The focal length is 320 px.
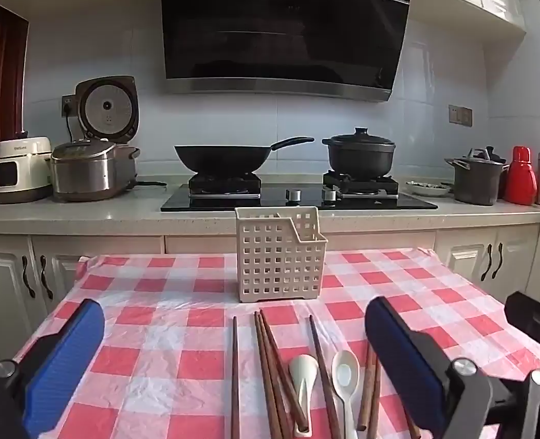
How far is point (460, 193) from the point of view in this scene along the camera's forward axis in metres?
1.039

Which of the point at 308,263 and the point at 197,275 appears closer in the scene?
the point at 308,263

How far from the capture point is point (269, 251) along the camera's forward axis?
1.696ft

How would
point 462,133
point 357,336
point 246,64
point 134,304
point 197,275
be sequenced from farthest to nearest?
point 462,133
point 246,64
point 197,275
point 134,304
point 357,336

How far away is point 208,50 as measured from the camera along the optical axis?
3.339 feet

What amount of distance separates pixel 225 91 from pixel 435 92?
104.7cm

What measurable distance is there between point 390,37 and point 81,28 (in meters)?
1.315

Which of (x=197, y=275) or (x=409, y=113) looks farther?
(x=409, y=113)

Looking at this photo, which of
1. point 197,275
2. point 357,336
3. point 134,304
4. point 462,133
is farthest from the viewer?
point 462,133

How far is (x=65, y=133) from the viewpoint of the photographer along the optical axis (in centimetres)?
115.2

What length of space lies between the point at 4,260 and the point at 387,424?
984 mm

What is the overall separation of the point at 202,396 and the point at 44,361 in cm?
29.4

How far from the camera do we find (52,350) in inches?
2.76

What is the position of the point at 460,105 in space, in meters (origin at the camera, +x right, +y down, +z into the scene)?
(1.027, -0.587, 1.392)

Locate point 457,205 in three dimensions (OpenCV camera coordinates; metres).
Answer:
(0.648, -0.044, 0.956)

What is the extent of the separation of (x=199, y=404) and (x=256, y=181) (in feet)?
2.421

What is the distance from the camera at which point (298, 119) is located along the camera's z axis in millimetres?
1294

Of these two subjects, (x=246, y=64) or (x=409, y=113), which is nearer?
(x=246, y=64)

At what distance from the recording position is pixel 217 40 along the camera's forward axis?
99.8 centimetres

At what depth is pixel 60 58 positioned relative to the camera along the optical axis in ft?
3.474

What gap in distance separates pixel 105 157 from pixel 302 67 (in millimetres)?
786

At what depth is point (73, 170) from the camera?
82.9cm

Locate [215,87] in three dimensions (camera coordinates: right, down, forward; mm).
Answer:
(-203, -505, 1131)
